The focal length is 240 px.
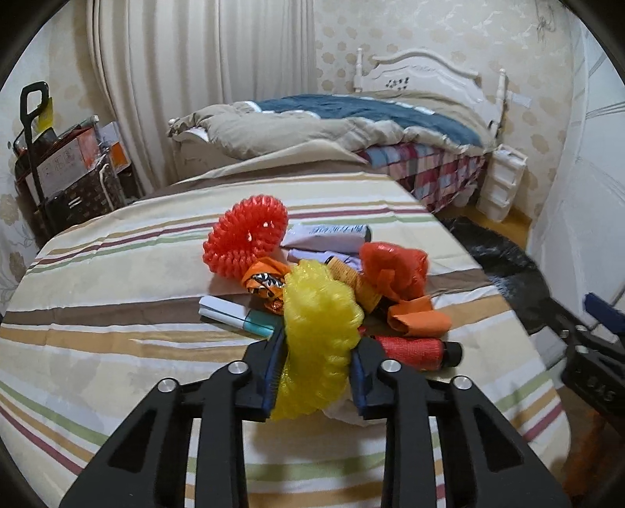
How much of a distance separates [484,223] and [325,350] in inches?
74.30

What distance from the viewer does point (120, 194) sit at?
1117 millimetres

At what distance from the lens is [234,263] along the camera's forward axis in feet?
0.623

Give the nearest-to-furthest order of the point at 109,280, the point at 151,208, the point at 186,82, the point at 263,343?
the point at 263,343 < the point at 109,280 < the point at 151,208 < the point at 186,82

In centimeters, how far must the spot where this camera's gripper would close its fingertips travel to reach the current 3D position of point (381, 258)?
6.3

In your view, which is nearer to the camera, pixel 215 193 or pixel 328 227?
pixel 328 227

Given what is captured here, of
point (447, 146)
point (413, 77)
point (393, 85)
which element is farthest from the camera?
point (393, 85)

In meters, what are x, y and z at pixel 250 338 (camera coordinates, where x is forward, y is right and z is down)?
(0.173, -0.049, 0.058)

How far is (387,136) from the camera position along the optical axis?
0.570 meters

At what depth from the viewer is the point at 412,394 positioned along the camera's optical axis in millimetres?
61

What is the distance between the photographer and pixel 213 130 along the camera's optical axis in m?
0.672

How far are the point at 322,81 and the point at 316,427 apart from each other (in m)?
2.897

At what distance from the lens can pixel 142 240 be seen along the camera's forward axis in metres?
0.269

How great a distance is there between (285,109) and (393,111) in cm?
61.3

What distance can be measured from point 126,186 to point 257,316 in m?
1.872

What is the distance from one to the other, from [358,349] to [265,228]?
0.143 meters

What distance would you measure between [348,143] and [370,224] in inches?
12.62

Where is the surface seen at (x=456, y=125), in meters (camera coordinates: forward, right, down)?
(1.060, 0.846, -0.812)

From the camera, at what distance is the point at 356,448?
0.372 feet

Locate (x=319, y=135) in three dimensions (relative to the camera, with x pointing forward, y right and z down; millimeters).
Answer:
(471, 13, -276)

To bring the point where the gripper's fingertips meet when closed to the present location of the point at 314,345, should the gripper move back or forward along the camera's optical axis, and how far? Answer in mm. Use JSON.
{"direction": "back", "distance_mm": 39}

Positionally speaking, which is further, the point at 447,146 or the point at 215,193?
the point at 447,146

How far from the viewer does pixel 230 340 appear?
17.1cm

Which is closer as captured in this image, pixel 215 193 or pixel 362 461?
pixel 362 461

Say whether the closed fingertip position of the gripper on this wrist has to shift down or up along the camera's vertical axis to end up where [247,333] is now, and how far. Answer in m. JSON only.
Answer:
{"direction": "down", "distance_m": 0.020}

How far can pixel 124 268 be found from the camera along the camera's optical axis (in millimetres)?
228

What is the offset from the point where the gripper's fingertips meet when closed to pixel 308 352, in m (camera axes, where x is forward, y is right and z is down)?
(-0.038, -0.002, 0.002)
